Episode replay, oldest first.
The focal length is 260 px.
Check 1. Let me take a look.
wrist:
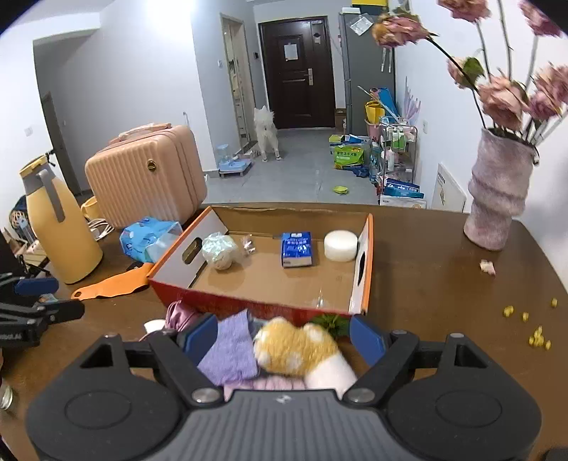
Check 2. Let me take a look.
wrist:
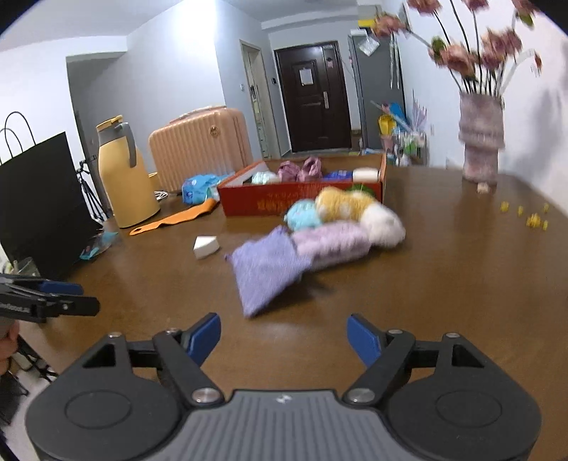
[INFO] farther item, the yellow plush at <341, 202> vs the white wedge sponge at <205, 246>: white wedge sponge
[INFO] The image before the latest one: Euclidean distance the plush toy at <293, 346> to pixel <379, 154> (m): 2.23
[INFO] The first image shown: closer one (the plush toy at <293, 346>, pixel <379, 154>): plush toy at <293, 346>
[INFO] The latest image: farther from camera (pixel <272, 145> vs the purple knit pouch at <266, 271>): pixel <272, 145>
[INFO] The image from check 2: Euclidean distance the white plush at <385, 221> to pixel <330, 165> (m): 0.35
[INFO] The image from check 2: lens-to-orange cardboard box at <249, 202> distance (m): 0.51
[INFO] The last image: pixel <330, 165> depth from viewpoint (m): 0.63
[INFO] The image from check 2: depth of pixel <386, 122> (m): 2.34
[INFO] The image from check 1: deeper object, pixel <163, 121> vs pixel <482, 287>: pixel <163, 121>
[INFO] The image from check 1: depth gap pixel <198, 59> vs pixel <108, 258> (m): 1.50
